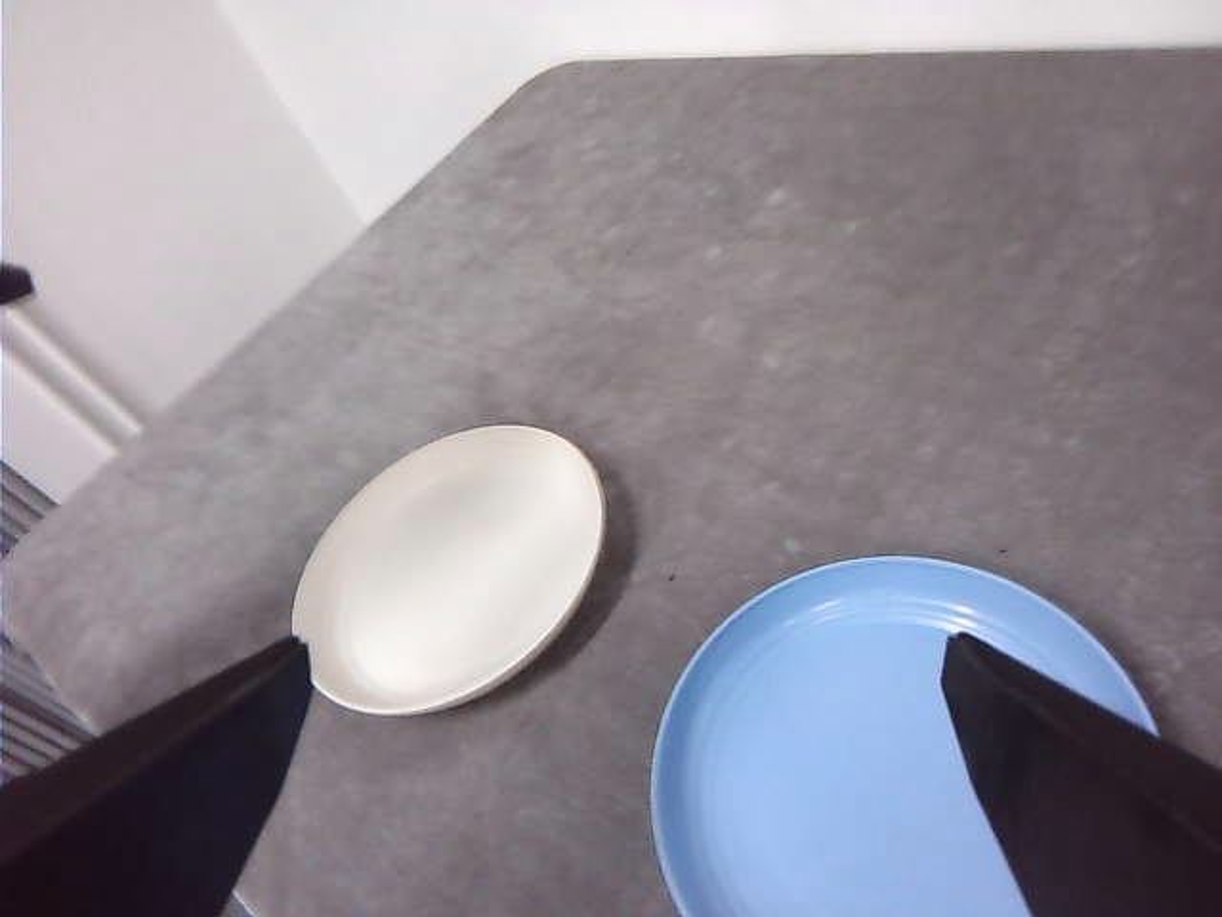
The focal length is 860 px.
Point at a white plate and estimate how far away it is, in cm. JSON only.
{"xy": [455, 562], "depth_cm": 53.2}
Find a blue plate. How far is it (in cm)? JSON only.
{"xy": [860, 747], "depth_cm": 37.5}
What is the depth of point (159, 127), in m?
1.210
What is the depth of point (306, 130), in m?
1.381
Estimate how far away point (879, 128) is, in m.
0.666
